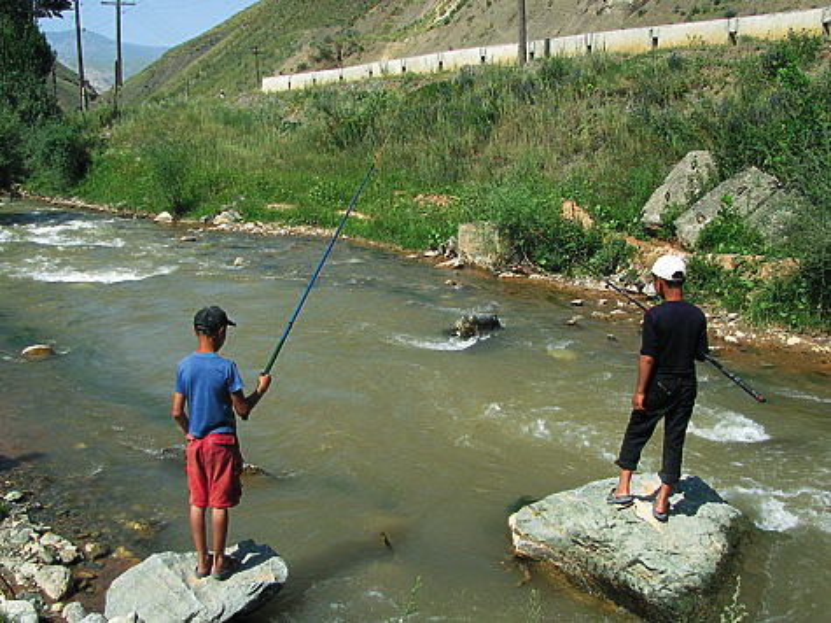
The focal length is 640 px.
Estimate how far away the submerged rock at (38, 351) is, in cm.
766.0
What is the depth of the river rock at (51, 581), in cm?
360.9
